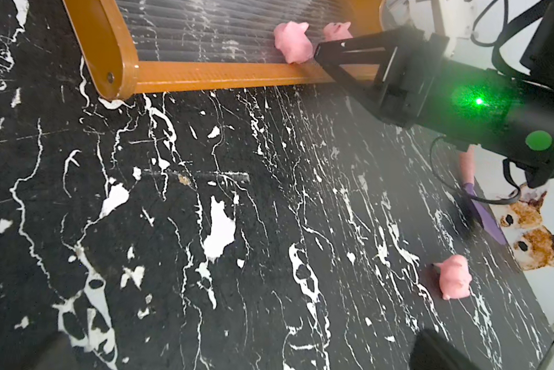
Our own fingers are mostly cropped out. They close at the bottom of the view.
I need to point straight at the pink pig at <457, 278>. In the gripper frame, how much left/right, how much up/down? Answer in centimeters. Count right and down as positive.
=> [+23.8, +21.0]
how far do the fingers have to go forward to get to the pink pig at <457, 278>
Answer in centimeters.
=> 22.8
